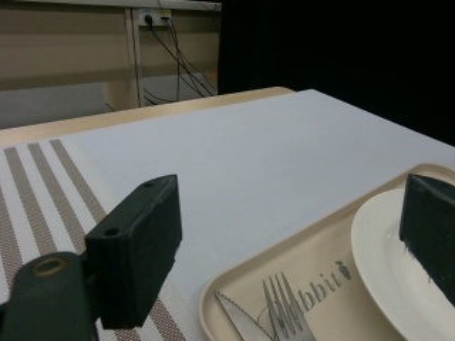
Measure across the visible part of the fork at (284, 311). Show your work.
Physical size: about 2.3 cm
Edges: (270, 318), (298, 305)
Apparent size = sqrt((298 - 270)^2 + (318 - 305)^2) = 31 px
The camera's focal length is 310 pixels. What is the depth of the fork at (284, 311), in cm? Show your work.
Distance = focal length * physical size / apparent size = 310 * 2.3 / 31 = 23.0 cm
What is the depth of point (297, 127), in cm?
52.2
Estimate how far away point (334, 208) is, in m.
0.341
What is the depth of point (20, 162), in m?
0.336
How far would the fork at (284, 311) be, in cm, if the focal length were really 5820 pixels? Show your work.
Distance = focal length * physical size / apparent size = 5820 * 2.3 / 31 = 431.8 cm
